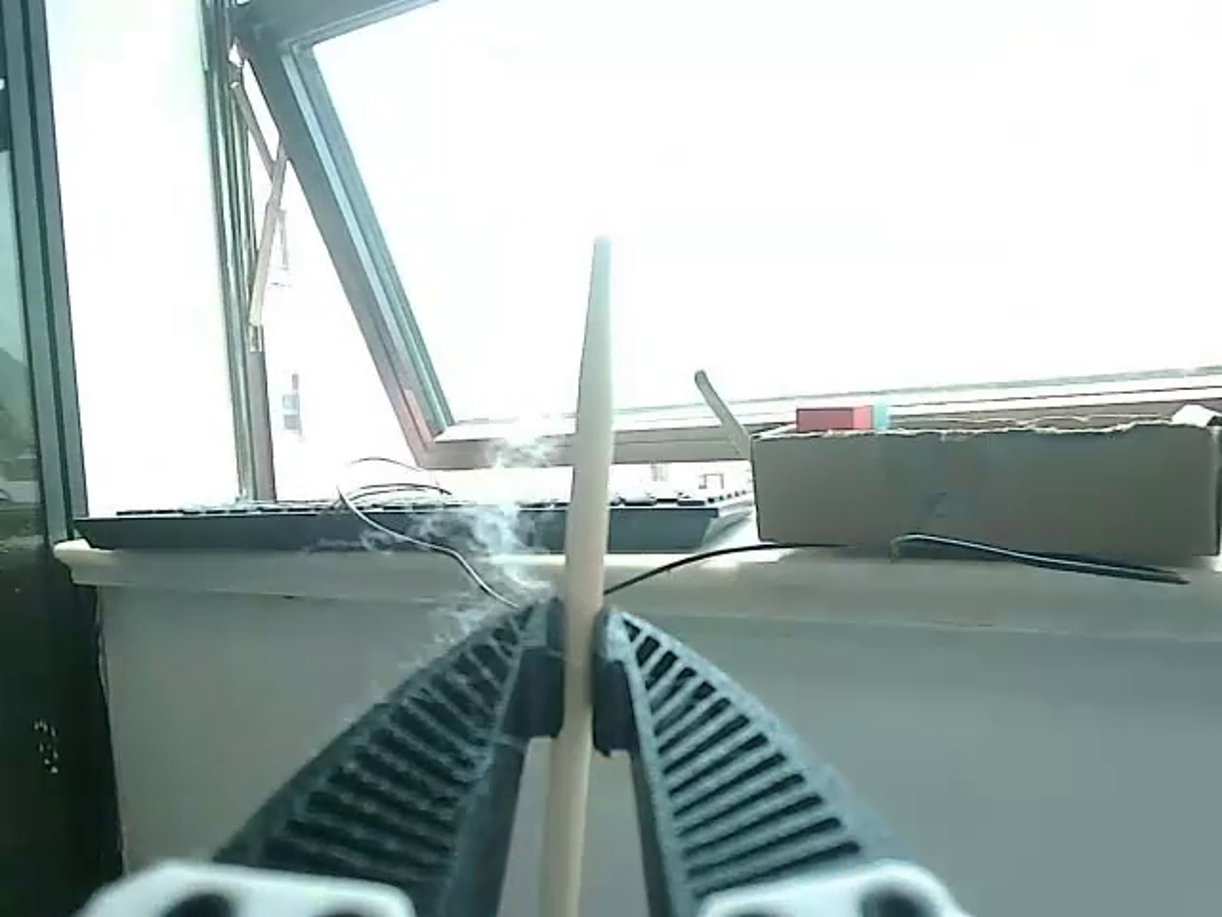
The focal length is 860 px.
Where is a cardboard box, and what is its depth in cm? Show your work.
Location: (1121, 491)
Endpoints: (986, 430), (986, 541)
Size in pixels = 541 - 430 = 111 px
True size: about 4.8 cm
Distance from the camera = focal length * true size / size in pixels = 860 * 4.8 / 111 = 37.2 cm
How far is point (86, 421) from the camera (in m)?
0.69
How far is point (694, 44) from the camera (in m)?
0.76
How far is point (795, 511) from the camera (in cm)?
41.5
